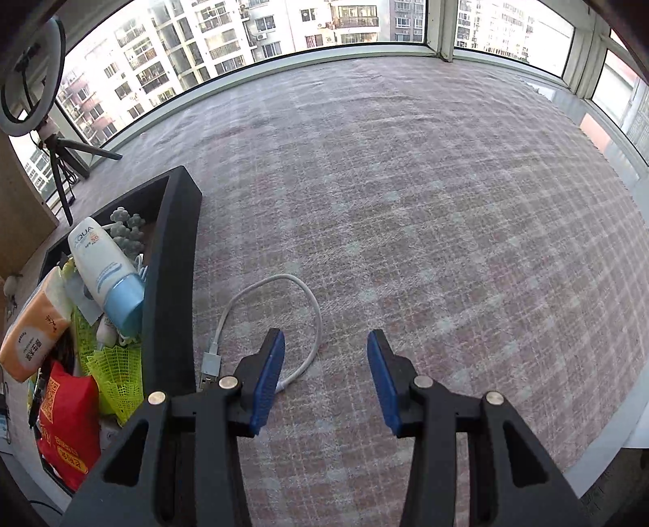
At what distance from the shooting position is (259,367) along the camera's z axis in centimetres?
8.6

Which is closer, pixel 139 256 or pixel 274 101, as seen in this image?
pixel 139 256

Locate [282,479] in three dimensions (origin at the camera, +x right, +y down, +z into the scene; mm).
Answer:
(-29, 140, 121)

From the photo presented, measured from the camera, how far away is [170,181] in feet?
0.609

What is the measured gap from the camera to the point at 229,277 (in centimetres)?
18.9

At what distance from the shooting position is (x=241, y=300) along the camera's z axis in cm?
18.0

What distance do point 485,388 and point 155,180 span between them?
0.331 metres

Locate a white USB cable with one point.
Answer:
(318, 324)

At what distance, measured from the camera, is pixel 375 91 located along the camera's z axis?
0.955 ft

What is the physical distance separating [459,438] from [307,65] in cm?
57.9

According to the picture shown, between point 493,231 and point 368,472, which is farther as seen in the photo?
point 493,231

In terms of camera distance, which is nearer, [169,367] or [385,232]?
[169,367]

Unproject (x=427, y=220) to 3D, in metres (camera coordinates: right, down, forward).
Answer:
(0.084, -0.041, 0.190)

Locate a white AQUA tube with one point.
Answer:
(103, 264)

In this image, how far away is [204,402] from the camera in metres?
0.063

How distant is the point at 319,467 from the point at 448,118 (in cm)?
38.5

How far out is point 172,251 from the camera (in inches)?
6.55

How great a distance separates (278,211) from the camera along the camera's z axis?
21.1cm

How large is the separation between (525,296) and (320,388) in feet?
0.562
